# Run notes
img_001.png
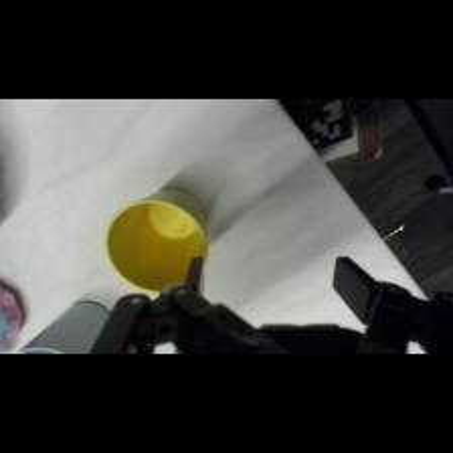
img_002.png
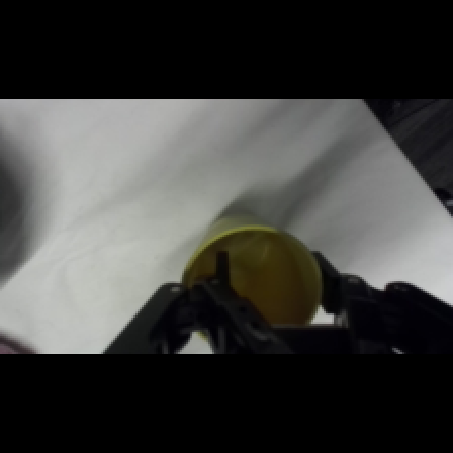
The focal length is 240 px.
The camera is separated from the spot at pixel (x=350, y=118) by 0.19 metres.
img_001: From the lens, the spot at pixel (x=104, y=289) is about 0.29 metres away.
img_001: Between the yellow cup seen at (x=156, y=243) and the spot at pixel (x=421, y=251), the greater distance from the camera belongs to the spot at pixel (x=421, y=251).
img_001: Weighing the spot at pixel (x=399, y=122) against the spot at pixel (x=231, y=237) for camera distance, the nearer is the spot at pixel (x=231, y=237).
